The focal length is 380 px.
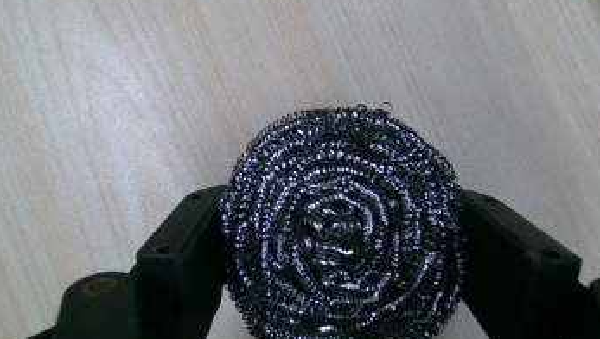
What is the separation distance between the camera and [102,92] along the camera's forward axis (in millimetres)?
116

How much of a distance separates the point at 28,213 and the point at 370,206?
10.6 centimetres

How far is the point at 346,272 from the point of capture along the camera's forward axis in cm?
6.9

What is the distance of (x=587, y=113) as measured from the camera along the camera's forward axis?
11.7cm

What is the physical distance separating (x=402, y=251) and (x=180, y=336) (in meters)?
0.04

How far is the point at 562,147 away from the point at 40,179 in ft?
0.53

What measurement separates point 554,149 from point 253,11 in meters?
0.10

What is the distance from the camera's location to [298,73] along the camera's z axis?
4.61 inches

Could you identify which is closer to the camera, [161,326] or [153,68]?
[161,326]

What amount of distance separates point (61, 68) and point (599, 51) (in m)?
0.17

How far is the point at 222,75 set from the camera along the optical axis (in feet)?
0.38

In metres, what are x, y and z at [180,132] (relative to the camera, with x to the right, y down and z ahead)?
(-0.037, -0.011, 0.116)

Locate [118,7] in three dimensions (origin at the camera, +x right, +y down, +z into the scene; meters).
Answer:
(-0.056, -0.050, 0.117)

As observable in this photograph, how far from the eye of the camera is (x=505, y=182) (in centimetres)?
11.6

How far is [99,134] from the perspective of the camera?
115 millimetres

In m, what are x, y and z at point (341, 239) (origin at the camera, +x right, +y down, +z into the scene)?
(0.008, 0.013, 0.070)

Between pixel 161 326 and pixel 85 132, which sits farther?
pixel 85 132

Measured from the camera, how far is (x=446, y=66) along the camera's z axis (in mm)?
118

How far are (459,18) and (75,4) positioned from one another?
0.390 ft

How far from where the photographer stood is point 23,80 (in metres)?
0.12
